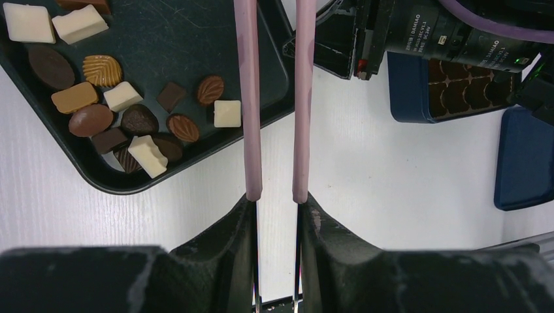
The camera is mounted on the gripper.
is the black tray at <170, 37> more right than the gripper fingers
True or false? false
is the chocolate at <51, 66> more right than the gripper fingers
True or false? false
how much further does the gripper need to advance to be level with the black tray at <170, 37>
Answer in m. 0.184
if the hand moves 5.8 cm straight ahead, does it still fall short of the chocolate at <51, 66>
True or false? true
